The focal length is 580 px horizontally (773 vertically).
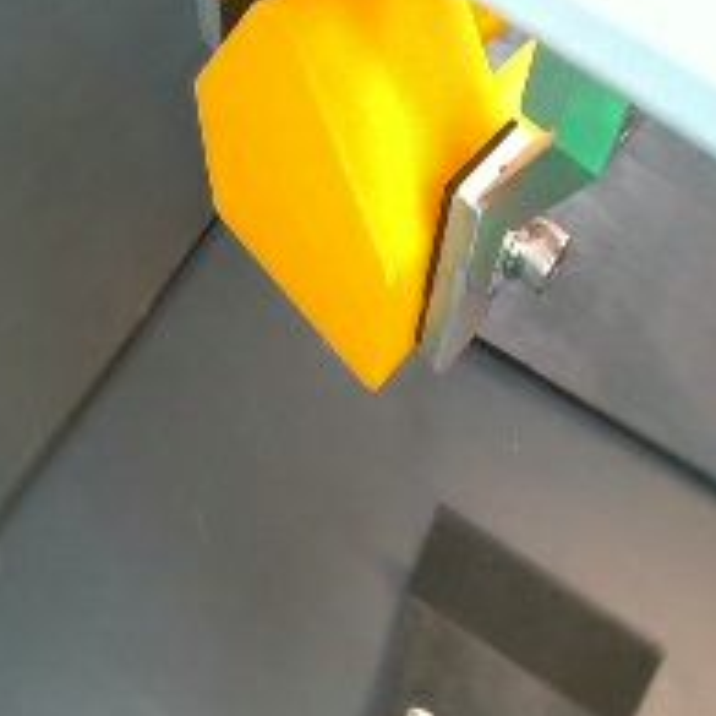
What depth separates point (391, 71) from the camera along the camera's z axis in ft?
0.392

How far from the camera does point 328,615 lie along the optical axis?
309mm

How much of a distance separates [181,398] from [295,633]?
12.7cm

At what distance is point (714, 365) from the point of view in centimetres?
38.5

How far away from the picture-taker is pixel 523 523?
0.357m

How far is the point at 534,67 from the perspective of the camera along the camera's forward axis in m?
0.100

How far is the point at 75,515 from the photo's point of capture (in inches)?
11.95

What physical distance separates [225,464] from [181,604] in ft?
0.214

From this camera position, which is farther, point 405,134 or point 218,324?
point 218,324

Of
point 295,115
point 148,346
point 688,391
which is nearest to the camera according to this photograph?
point 295,115

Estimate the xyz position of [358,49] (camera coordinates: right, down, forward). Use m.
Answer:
(0.000, -0.047, 0.115)

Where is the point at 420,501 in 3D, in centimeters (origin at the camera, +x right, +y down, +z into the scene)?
(3.7, 6.4, 35.0)

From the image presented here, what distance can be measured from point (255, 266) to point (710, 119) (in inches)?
14.32

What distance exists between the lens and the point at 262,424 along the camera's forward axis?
0.352 meters

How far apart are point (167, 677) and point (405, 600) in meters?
0.129

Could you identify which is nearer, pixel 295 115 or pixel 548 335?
pixel 295 115

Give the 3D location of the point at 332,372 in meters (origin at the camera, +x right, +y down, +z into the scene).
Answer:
(-0.017, 0.007, 0.380)

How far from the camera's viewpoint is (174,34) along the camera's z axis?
15.31 inches

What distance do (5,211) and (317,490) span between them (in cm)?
21.0

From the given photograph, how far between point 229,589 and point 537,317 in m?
0.240

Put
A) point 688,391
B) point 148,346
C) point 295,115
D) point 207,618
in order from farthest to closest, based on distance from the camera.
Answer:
point 688,391 > point 148,346 > point 207,618 > point 295,115

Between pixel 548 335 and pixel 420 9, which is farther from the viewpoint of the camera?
pixel 548 335

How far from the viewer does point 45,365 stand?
31.0 centimetres
